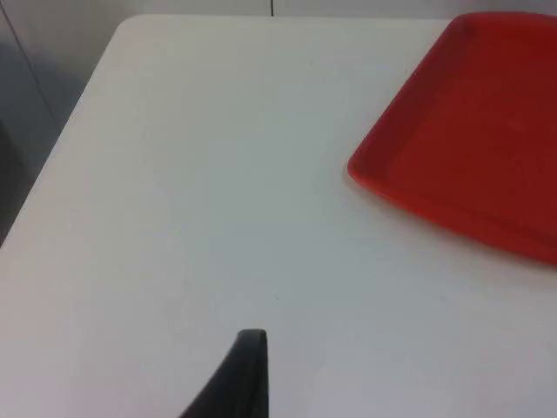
Measured in 3D, the distance from the tray at (470,148) to point (373,367) is 27.0 centimeters.
The 3D distance between point (493,185) and point (12,173) comes to 81.5 centimeters.
The estimated depth of the tray at (470,148) from the camera is 56.0 centimeters.
Of point (307,151) and point (12,173), the one sitting further away is point (12,173).
Point (406,88) lies at roughly 60.4 centimeters from the camera.
